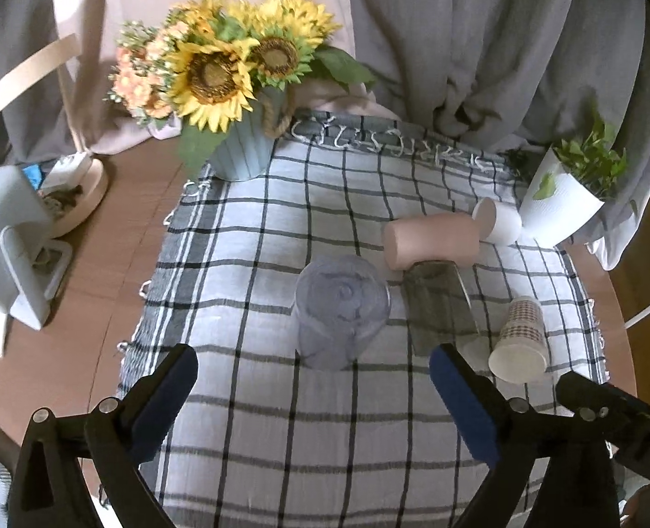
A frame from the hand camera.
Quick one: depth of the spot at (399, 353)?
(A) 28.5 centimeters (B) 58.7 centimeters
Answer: A
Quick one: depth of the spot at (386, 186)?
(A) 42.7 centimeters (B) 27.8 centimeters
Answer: A
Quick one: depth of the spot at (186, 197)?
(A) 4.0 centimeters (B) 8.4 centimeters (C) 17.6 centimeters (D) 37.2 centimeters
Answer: D
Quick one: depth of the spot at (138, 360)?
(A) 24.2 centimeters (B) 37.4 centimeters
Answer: A
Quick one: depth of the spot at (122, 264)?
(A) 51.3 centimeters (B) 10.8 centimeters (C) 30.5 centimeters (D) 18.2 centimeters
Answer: C
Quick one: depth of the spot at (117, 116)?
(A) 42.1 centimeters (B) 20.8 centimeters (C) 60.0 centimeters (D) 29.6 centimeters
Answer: A
